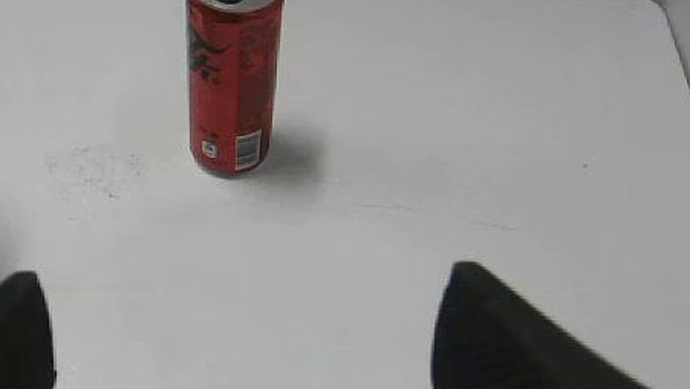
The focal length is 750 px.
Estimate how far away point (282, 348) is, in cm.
42.1
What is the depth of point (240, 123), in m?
0.459
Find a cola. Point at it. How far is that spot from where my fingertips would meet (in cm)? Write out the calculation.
Where the fingertips would meet: pixel (248, 332), depth ≈ 12.1 cm
Cola: pixel (233, 66), depth ≈ 42.3 cm
Ahead = object depth - fingertip depth = 42.3 - 12.1 = 30.2 cm
Right of the fingertips ≈ -1.2 cm
Down from the fingertips ≈ -8.6 cm
Distance = √(ahead² + right² + down²) = √(30.2² + (-1.2)² + (-8.6)²) = 31.4 cm
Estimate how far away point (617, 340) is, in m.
0.431
